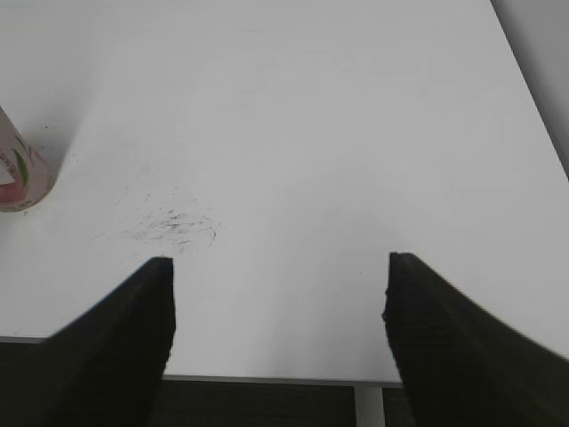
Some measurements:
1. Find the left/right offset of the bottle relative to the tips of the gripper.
0.227 m left
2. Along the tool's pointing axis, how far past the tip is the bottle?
0.276 m
